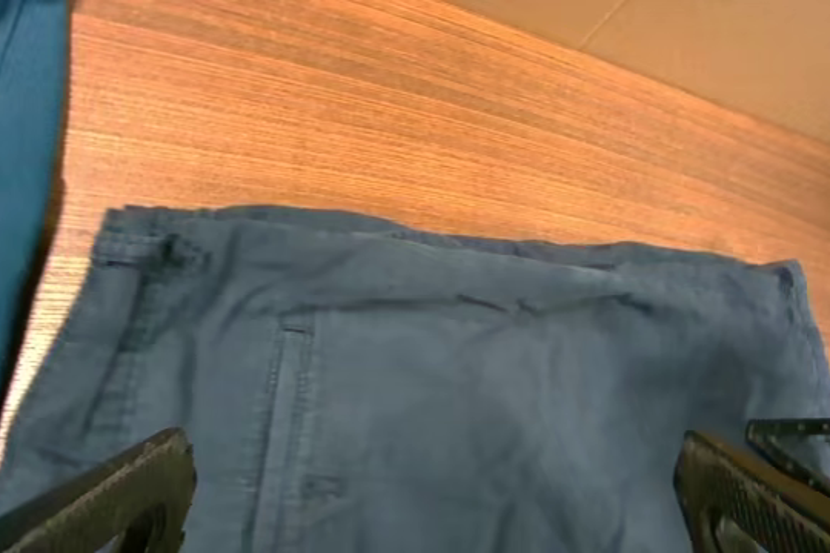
### What move in the plane perpendicular to the gripper's axis makes the tool tip face the navy fabric at 5,33 head-on? No need to be exact. Reply in plain English.
21 cm left and 7 cm up to line up with the navy fabric at 5,33.

### Along the approach direction, how far is the dark garment at 435,392 past the fingertips? No need to be exact. Tell me briefly.
Approx. 15 cm.

